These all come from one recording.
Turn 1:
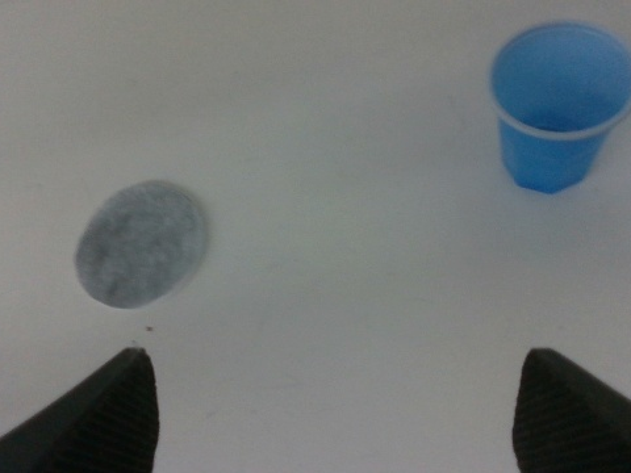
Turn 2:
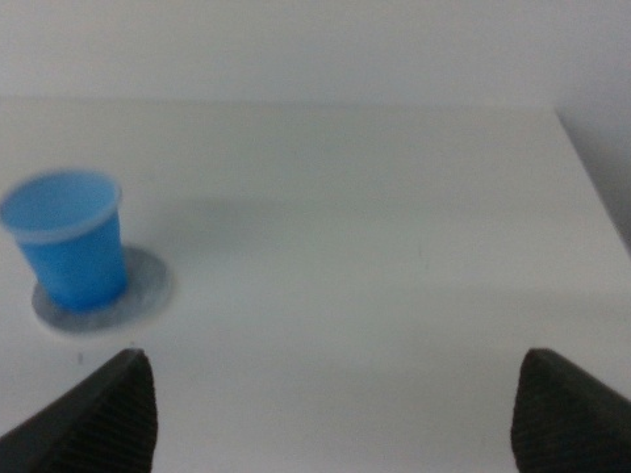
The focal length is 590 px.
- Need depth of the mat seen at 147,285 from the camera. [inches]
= 15.6
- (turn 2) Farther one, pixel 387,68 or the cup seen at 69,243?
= pixel 387,68
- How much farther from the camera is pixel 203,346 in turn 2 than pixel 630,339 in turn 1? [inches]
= 2.2
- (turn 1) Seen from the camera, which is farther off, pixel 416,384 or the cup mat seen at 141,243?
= cup mat seen at 141,243
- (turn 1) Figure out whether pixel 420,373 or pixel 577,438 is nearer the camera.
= pixel 577,438
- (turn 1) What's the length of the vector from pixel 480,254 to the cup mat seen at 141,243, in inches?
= 8.4
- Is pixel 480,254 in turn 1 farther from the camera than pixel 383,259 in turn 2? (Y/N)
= N
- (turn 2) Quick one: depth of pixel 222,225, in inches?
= 17.9
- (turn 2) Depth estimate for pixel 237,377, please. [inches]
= 13.5
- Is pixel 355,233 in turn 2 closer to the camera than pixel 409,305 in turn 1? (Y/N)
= N
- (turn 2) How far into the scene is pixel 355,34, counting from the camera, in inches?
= 22.4
